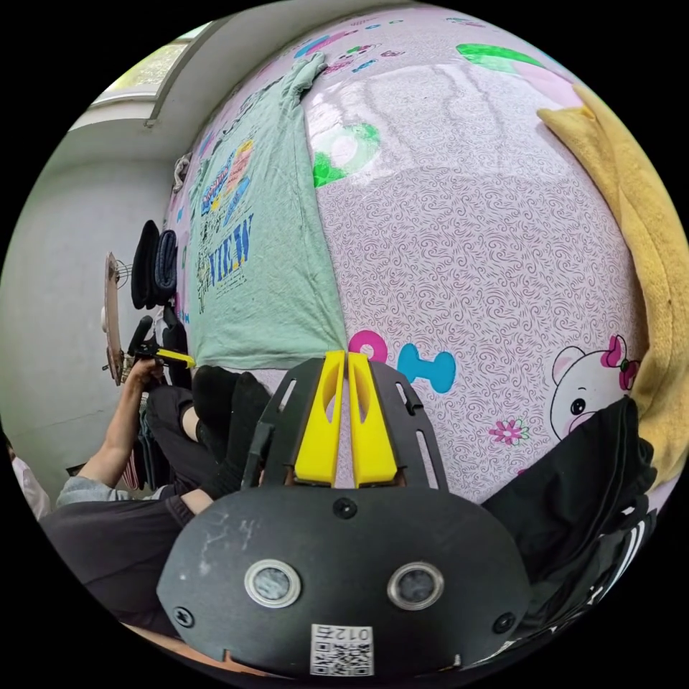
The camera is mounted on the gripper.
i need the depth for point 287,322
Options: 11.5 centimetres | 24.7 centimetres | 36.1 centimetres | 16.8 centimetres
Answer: 36.1 centimetres
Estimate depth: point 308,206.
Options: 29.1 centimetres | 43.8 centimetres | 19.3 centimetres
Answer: 29.1 centimetres
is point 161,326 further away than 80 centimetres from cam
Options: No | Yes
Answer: Yes
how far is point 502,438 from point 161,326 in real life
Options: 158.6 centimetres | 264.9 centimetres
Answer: 158.6 centimetres
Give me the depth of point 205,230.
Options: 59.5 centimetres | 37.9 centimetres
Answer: 59.5 centimetres
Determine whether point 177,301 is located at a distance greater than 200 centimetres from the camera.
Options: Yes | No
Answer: No
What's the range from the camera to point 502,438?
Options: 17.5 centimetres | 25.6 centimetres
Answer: 17.5 centimetres
